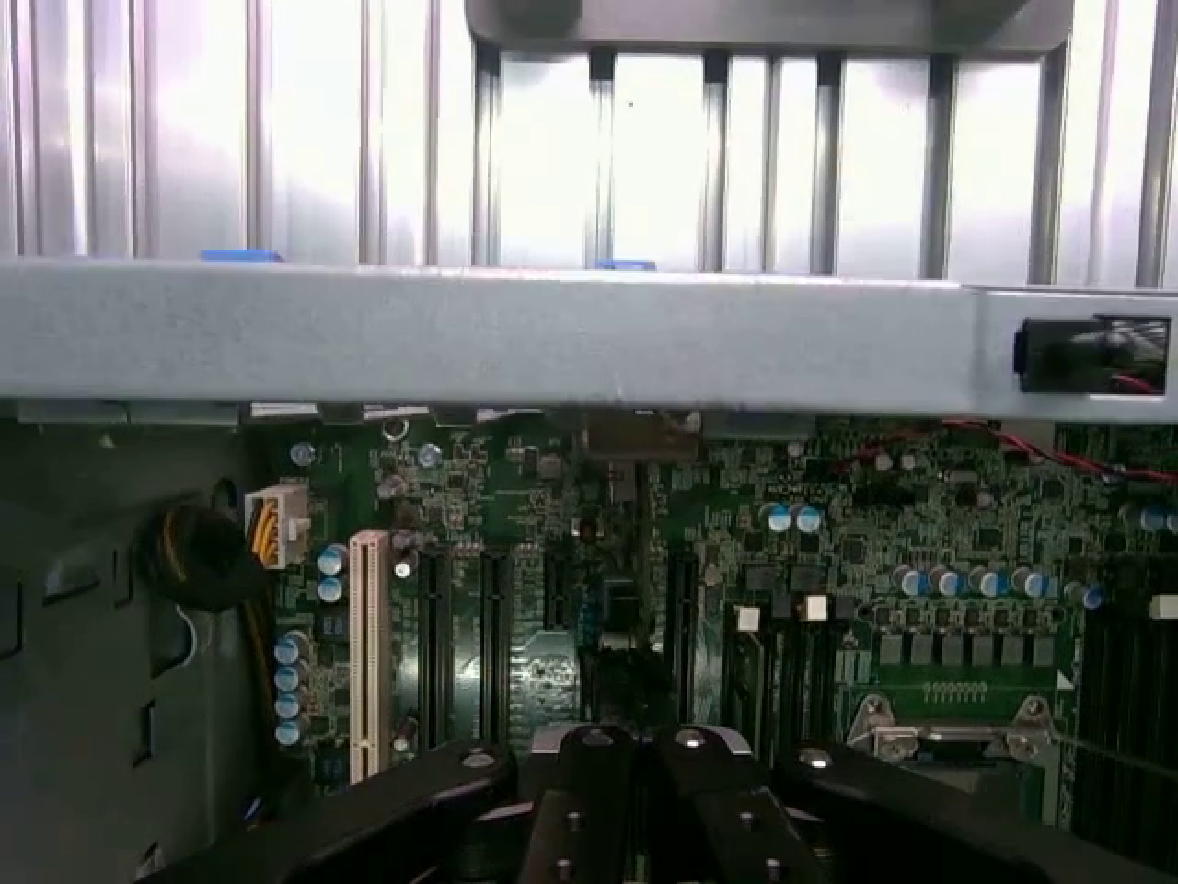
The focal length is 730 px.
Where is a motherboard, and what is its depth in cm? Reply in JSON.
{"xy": [873, 584], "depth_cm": 24.2}
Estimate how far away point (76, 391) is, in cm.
8.7
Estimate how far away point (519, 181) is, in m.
0.250
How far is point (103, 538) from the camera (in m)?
0.165
